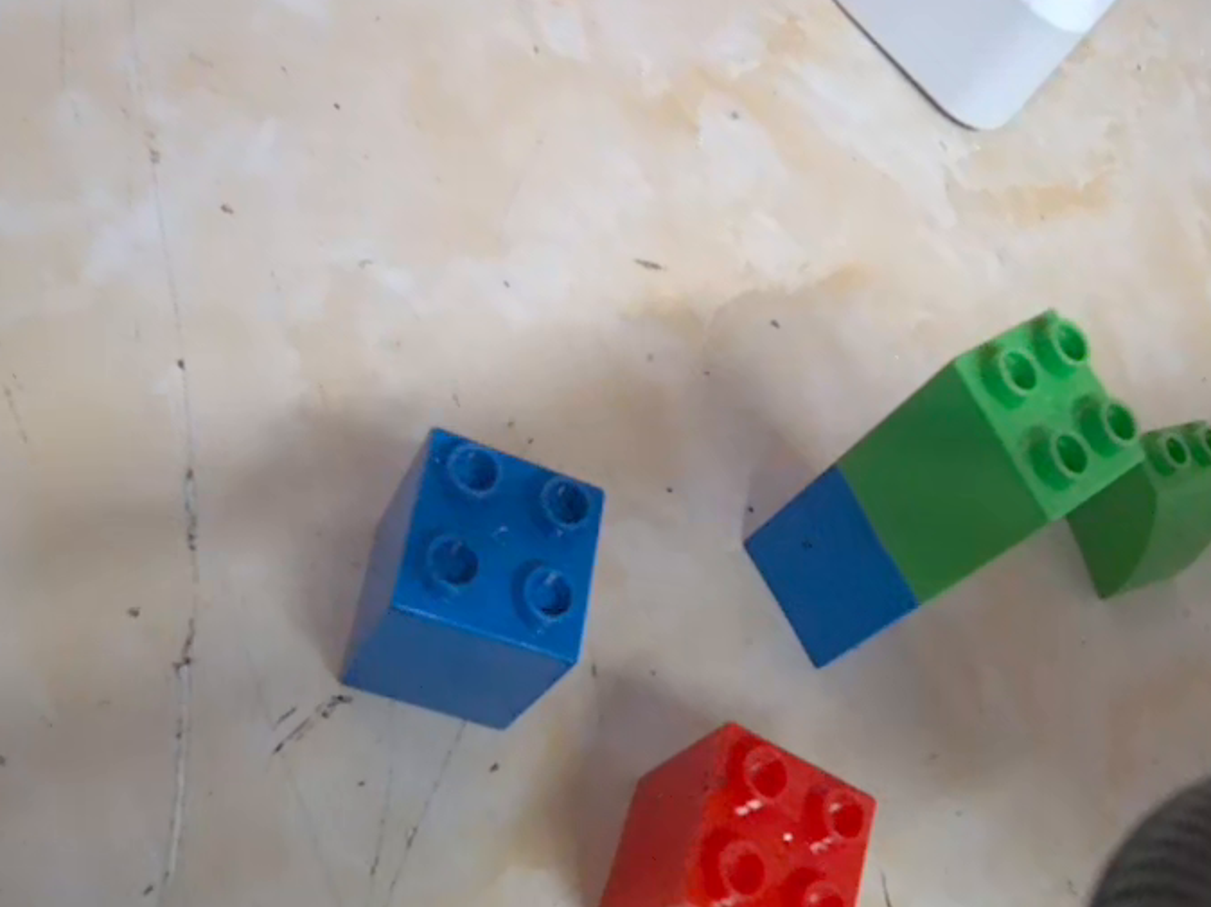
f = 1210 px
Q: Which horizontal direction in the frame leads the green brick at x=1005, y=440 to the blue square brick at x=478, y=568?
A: left
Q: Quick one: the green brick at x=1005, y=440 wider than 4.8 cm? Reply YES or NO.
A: NO
